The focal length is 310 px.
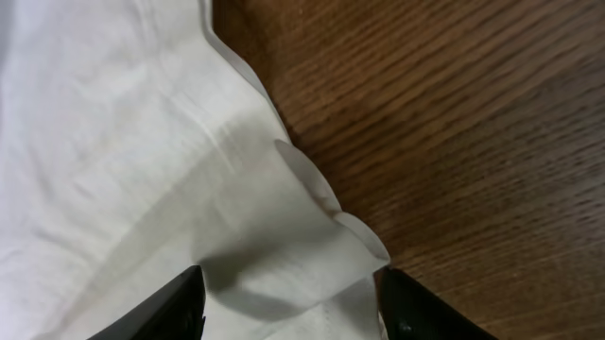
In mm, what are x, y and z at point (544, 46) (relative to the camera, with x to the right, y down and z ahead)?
(66, -33, 82)

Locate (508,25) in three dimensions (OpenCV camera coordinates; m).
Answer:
(0.057, -0.039, 0.083)

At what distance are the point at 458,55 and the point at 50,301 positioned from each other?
21.7cm

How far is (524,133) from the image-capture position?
8.8 centimetres

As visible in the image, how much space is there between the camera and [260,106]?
0.103 m

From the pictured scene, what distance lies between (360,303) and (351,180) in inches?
1.58

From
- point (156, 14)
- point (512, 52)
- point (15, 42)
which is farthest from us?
point (15, 42)

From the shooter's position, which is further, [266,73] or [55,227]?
[55,227]

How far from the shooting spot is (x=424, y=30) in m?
0.088

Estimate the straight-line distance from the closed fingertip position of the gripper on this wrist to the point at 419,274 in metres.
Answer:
0.043

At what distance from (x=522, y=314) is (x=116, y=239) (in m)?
0.161

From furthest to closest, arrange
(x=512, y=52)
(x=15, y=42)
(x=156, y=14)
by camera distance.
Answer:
(x=15, y=42) → (x=156, y=14) → (x=512, y=52)

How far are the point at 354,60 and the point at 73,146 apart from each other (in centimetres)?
12.2

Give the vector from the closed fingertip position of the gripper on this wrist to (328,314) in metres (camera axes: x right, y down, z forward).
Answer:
(0.010, 0.014, 0.007)

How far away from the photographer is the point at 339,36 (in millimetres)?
94

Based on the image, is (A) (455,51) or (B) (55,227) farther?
(B) (55,227)

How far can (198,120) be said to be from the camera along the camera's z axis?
4.33 inches

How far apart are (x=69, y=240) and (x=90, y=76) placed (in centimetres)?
8.0

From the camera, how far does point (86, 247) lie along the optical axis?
0.471 feet

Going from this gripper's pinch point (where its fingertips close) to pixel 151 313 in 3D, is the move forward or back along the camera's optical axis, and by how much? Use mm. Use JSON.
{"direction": "back", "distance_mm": 31}

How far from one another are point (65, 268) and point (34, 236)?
0.023m

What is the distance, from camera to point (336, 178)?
105 mm

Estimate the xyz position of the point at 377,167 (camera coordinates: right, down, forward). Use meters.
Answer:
(0.026, 0.000, 0.101)

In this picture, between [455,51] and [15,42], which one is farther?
[15,42]

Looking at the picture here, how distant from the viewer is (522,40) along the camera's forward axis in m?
0.083

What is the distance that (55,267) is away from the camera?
0.502 ft

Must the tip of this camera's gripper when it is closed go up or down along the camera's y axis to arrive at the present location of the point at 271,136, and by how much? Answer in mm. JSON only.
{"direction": "up", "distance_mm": 46}
